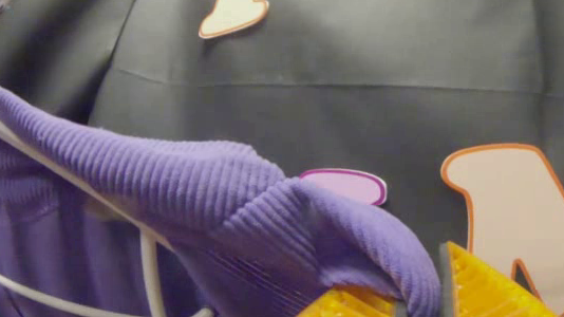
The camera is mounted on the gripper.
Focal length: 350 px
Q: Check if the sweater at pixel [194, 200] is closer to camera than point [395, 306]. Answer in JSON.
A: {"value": false}
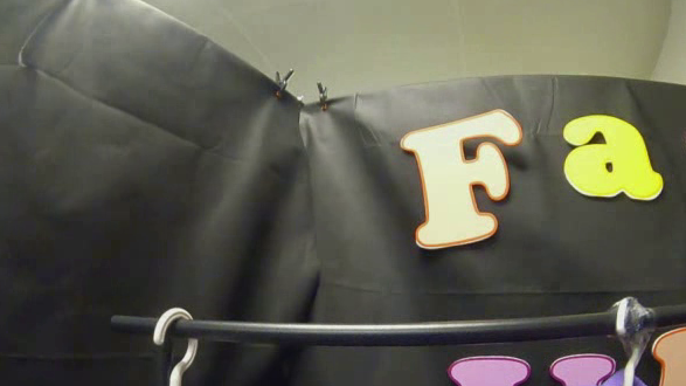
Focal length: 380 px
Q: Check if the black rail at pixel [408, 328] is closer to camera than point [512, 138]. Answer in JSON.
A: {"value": true}
